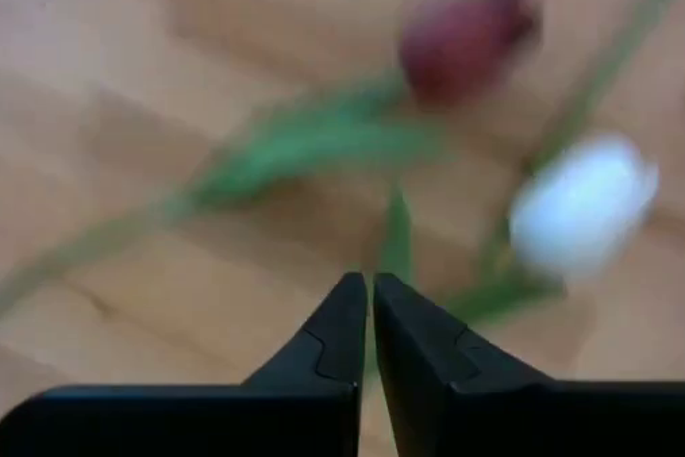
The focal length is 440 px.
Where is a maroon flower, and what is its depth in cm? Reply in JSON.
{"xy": [465, 42], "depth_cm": 15.1}
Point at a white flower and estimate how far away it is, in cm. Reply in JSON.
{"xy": [581, 203], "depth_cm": 14.6}
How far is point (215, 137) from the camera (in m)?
0.176
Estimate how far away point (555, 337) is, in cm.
17.1
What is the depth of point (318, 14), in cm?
16.0
